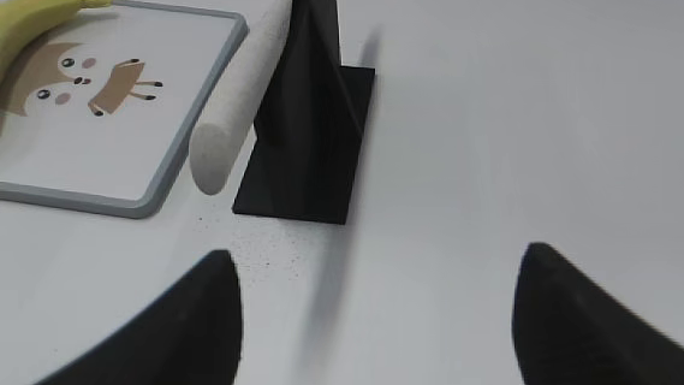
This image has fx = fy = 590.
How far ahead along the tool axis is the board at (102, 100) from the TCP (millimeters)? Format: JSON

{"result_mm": 354}

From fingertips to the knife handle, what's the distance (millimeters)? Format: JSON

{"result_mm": 157}

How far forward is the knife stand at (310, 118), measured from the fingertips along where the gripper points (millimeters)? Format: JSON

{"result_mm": 278}

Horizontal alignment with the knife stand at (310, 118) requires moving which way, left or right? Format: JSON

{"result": "left"}

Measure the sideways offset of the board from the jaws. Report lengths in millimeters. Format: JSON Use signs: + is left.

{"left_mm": 212}

